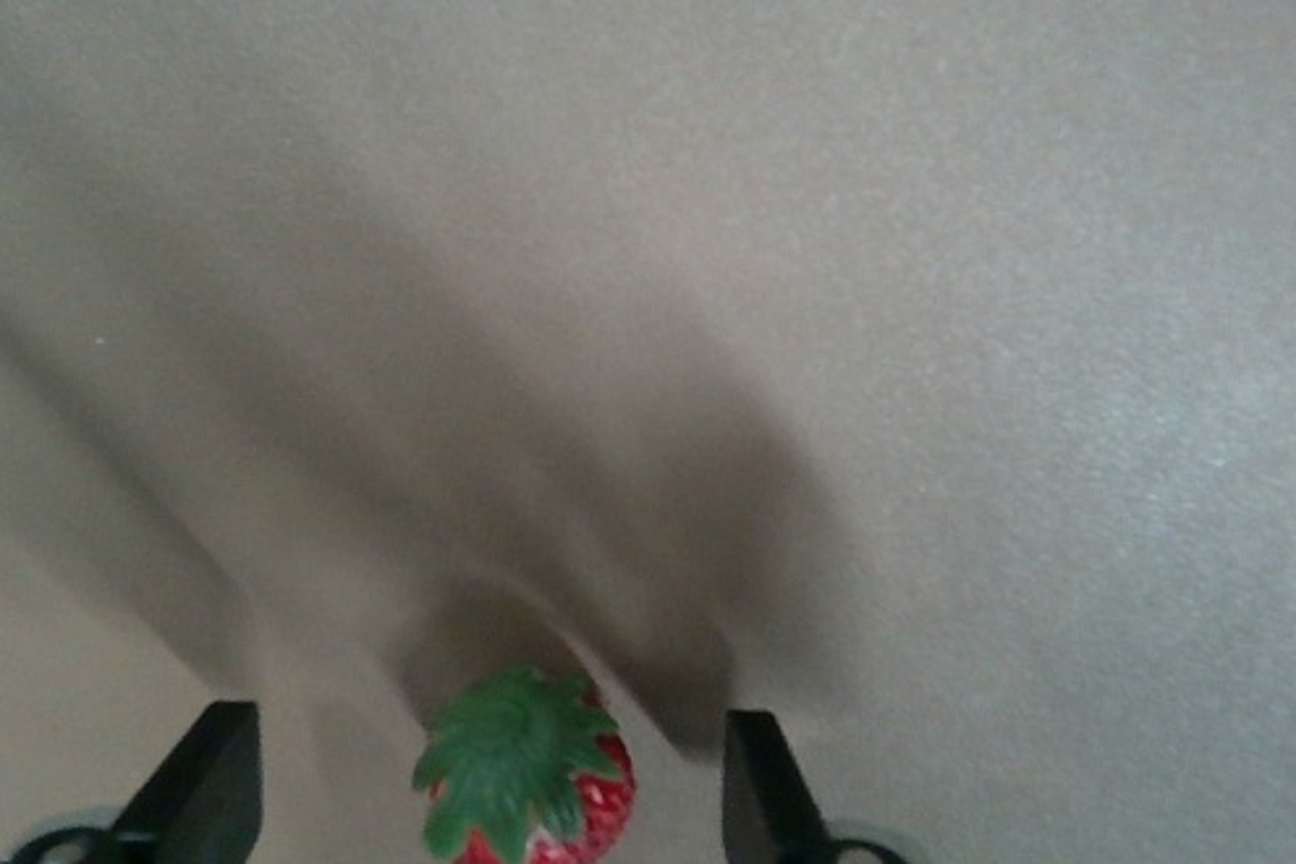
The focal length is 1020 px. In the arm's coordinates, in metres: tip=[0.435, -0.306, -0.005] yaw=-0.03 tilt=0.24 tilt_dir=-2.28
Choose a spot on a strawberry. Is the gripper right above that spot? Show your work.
Strawberry: at (527, 771)
Going straight down, the gripper lands at: (494, 777)
Gap right in the image ≈ 0.010 m
Gap up in the image ≈ 0.019 m
Image right, in the arm's axes = (cos(yaw), sin(yaw)) = (cos(-0.03), sin(-0.03)) = (1.000, -0.030)
Image up, in the arm's axes = (-sin(yaw), cos(yaw)) = (0.030, 1.000)
Move = gap right × image right + gap up × image up = 0.010 × (1.000, -0.030) + 0.019 × (0.030, 1.000) = (0.011, 0.019) m
Goal = tip + move = (0.435, -0.306) + (0.011, 0.019) = (0.446, -0.287) m
Distance to move = √(0.011² + 0.019²) = 0.022 m
Lined up (within 0.02 m)? 0.022 ≥ 0.02, so no
